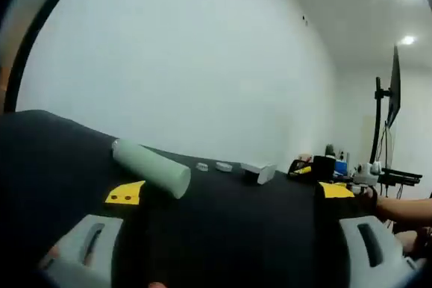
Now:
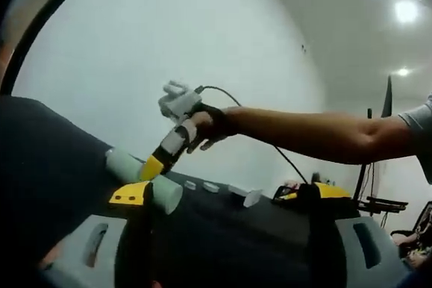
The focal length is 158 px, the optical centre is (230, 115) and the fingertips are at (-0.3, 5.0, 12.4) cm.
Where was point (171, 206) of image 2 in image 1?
[180, 190]
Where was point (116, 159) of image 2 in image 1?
[122, 150]
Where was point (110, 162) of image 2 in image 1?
[116, 153]
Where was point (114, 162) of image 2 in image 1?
[120, 153]
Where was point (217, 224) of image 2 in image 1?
[226, 212]
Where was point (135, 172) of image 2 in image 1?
[143, 160]
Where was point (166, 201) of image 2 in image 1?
[172, 186]
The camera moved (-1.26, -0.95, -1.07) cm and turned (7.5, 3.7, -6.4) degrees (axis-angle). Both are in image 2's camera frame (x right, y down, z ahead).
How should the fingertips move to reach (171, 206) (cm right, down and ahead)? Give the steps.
Same point in image 1: (180, 190)
Lens distortion: too large to triangulate
Depth ≈ 21.2 cm
Right of the camera ≈ -9.7 cm
Down from the camera ≈ 14.8 cm
From the fingertips = (right, down, depth) - fingertips = (-9.7, 14.8, 21.2) - (-0.3, 5.0, 12.4) = (-9.4, 9.8, 8.8) cm
Between the fingers? no
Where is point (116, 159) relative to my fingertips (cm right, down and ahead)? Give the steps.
Same point in image 1: (122, 150)
Lens distortion: too large to triangulate
Depth ≈ 22.5 cm
Right of the camera ≈ -21.1 cm
Down from the camera ≈ 8.1 cm
From the fingertips = (right, down, depth) - fingertips = (-21.1, 8.1, 22.5) - (-0.3, 5.0, 12.4) = (-20.8, 3.1, 10.1) cm
Between the fingers? no
